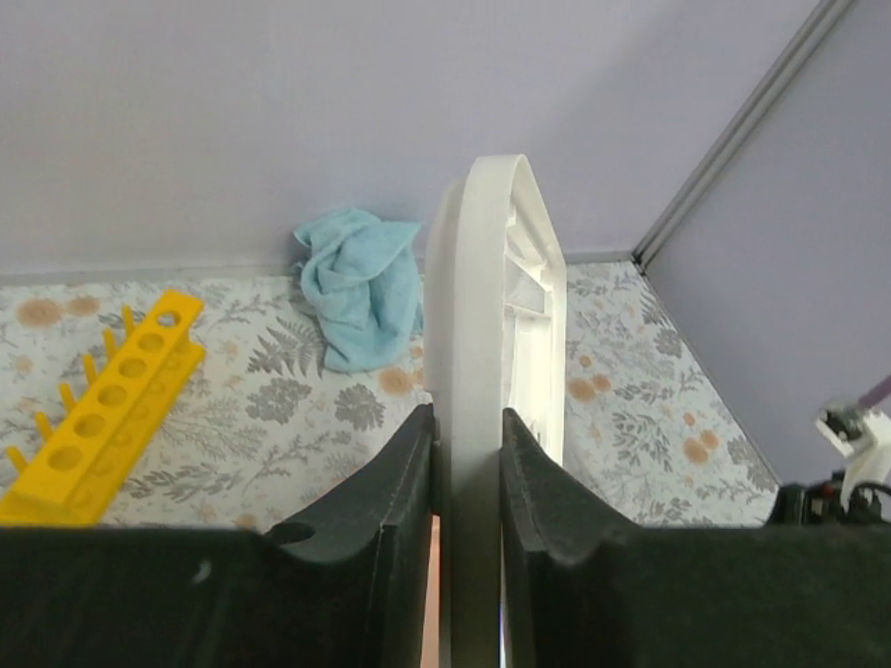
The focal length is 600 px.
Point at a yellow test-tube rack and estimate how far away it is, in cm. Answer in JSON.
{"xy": [99, 409], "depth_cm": 49.9}
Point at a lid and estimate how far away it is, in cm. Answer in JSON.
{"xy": [497, 279], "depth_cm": 11.8}
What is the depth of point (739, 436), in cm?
88.4
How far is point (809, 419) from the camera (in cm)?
87.2
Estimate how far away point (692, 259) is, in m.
1.022
